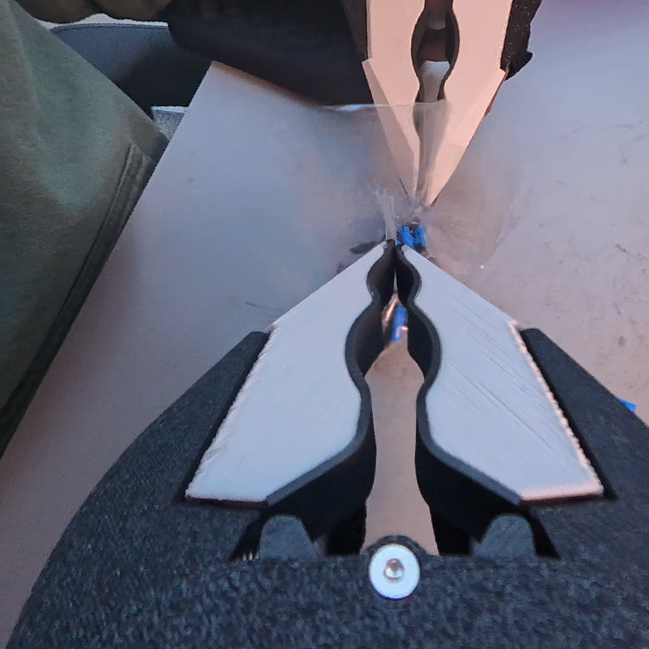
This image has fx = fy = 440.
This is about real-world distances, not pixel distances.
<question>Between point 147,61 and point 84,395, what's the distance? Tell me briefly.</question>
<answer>About 32.4 cm, straight-line.</answer>
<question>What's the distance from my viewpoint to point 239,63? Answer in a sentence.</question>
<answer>I'd estimate 28.8 cm.</answer>
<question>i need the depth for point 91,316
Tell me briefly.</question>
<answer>22.6 cm or so.</answer>
